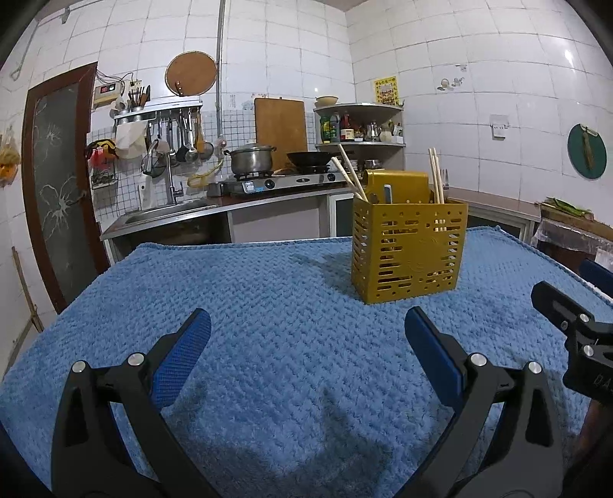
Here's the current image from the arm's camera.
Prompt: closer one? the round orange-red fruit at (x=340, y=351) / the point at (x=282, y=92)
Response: I can't see the round orange-red fruit here.

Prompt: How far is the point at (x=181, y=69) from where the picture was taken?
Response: It's 1.09 m away.

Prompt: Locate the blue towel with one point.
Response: (x=268, y=291)

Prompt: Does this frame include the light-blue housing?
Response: no

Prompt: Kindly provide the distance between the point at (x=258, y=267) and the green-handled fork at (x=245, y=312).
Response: I can't answer that: there isn't a green-handled fork in the photo.

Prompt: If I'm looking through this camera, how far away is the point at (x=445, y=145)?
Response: Maybe 1.45 m.

